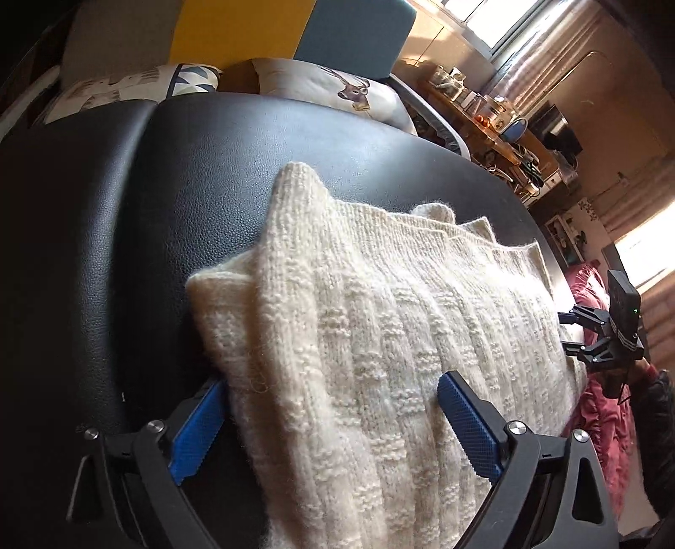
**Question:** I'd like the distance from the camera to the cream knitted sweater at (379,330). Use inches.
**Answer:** 5.0 in

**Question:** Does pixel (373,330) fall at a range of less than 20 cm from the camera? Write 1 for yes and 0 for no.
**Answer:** 1

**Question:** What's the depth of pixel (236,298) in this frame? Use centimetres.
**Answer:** 10.6 cm

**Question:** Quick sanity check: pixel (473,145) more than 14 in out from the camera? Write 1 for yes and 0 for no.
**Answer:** 1

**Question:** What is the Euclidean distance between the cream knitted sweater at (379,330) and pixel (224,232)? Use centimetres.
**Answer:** 11.7 cm

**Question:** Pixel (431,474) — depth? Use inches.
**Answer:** 4.2 in

